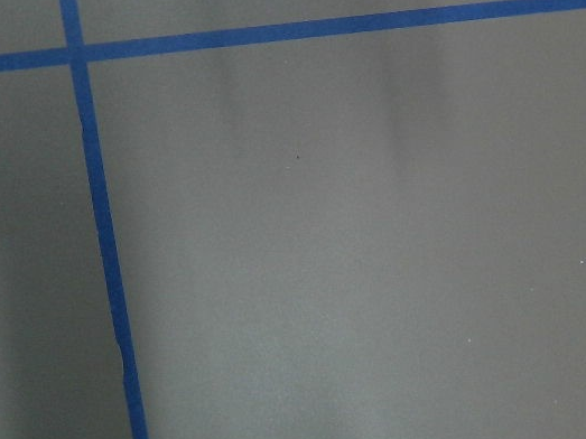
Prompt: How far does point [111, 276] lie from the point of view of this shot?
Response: Roughly 13.1 in

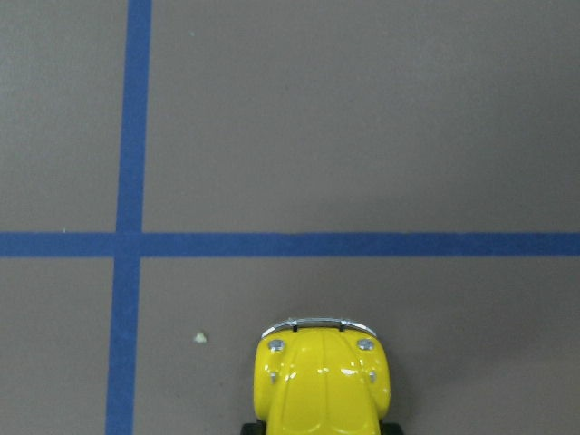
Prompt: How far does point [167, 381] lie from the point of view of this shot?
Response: Roughly 6.3 in

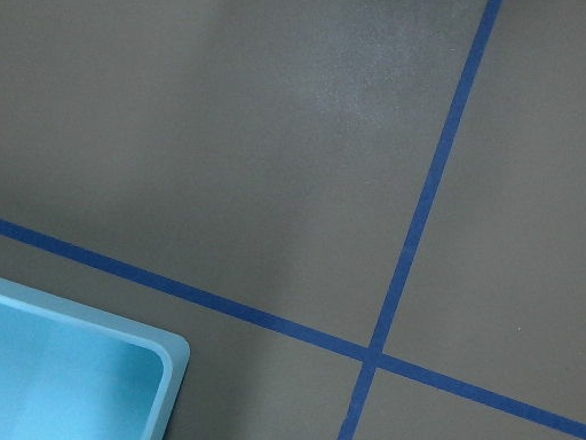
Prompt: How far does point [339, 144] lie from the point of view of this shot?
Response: Roughly 14.9 in

